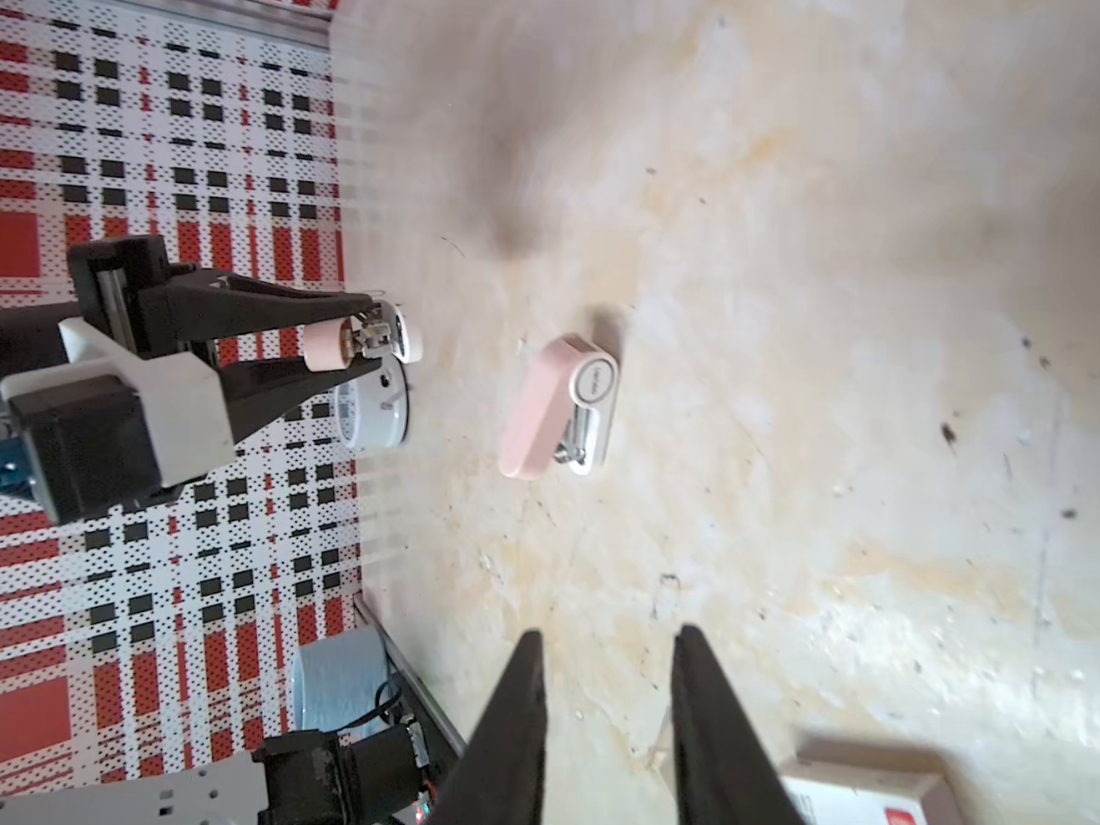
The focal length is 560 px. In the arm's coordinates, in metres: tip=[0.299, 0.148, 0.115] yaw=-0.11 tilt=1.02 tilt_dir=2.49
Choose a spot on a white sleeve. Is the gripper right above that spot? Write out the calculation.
White sleeve: at (875, 804)
Where the gripper would land: (908, 535)
Error right in the image ≈ -0.003 m
Error up in the image ≈ -0.069 m
Image right, in the arm's axes = (cos(yaw), sin(yaw)) = (cos(-0.11), sin(-0.11)) = (0.994, -0.110)
Image up, in the arm's axes = (-sin(yaw), cos(yaw)) = (0.110, 0.994)
Move = error right · image right + error up · image up = -0.003 · (0.994, -0.110) + (-0.069) · (0.110, 0.994) = (-0.011, -0.068) m
Goal = tip + move = (0.299, 0.148) + (-0.011, -0.068) = (0.288, 0.080) m
Length of the move = √((-0.011)² + (-0.068)²) = 0.069 m
Lined up (within 0.02 m)? 0.069 ≥ 0.02, so no
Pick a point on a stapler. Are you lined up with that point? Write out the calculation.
Stapler: at (553, 406)
Where the gripper would land: (908, 535)
Error right in the image ≈ -0.139 m
Error up in the image ≈ 0.025 m
Image right, in the arm's axes = (cos(yaw), sin(yaw)) = (cos(-0.11), sin(-0.11)) = (0.994, -0.110)
Image up, in the arm's axes = (-sin(yaw), cos(yaw)) = (0.110, 0.994)
Move = error right · image right + error up · image up = -0.139 · (0.994, -0.110) + 0.025 · (0.110, 0.994) = (-0.135, 0.040) m
Goal = tip + move = (0.299, 0.148) + (-0.135, 0.040) = (0.164, 0.188) m
Length of the move = √((-0.135)² + 0.040²) = 0.141 m
Lined up (within 0.02 m)? 0.141 ≥ 0.02, so no
